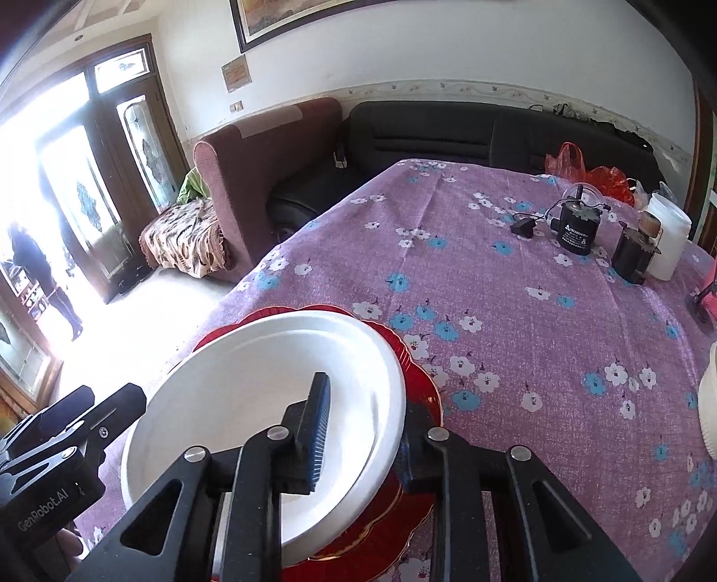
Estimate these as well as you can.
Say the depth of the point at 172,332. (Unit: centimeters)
I'd estimate 146.4 centimeters.
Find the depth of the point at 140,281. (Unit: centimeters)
It's roughly 204.2 centimeters from the lens.
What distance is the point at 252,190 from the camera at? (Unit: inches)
The depth is 45.7 inches.
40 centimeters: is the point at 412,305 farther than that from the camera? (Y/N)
N.
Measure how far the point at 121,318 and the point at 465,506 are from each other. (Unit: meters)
Roughly 2.590 meters in a straight line.
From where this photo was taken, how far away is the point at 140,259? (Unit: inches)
Roughly 84.3 inches from the viewpoint.
